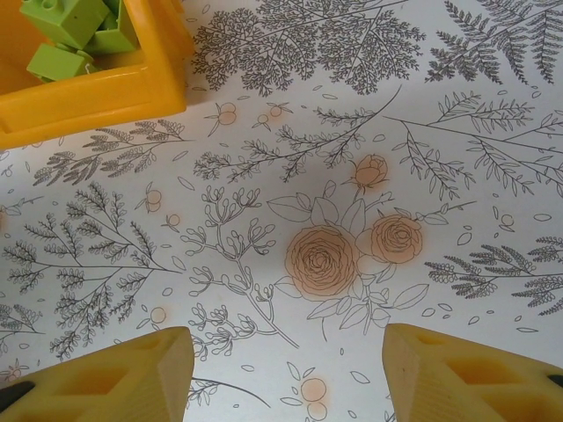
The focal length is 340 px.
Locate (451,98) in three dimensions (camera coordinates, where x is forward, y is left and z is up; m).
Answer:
(0.193, -0.095, 0.064)

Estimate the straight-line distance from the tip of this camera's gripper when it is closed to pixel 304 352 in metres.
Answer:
0.093

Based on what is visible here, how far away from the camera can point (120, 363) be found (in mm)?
71

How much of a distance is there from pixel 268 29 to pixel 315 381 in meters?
0.211

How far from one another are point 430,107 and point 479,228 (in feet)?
0.236

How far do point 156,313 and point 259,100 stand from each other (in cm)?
14.0

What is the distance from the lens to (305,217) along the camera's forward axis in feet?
0.629

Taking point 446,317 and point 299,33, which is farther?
point 299,33

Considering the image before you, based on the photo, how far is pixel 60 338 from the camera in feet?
0.656

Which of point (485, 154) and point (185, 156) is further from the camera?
point (185, 156)

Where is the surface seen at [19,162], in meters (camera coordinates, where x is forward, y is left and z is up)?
(0.229, 0.179, 0.033)

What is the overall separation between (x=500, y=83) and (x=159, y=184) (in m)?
0.206

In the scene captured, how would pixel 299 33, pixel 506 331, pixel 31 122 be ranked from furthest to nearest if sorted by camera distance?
pixel 299 33, pixel 31 122, pixel 506 331

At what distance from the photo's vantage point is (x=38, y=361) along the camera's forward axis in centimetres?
19.9

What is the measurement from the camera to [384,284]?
0.178 metres

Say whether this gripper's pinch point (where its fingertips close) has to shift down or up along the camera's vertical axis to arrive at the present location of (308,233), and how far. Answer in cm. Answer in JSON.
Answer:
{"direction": "up", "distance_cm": 2.3}

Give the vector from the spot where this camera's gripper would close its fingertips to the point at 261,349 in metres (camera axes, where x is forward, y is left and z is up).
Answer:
(0.088, 0.013, -0.038)

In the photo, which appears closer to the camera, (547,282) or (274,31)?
(547,282)

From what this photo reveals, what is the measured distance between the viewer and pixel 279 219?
0.636ft

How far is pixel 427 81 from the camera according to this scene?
0.645 ft

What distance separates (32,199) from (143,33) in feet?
0.456

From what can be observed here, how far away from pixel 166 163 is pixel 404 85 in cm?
15.0

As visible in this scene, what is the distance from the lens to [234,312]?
18.7 cm

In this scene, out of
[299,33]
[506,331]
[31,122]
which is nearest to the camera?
[506,331]

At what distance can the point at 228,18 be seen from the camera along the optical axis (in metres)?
0.227

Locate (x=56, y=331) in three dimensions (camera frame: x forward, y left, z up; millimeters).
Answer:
(201, 135, -72)

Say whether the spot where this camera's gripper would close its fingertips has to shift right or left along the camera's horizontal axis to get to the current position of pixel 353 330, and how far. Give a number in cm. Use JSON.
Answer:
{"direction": "right", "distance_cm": 3.4}
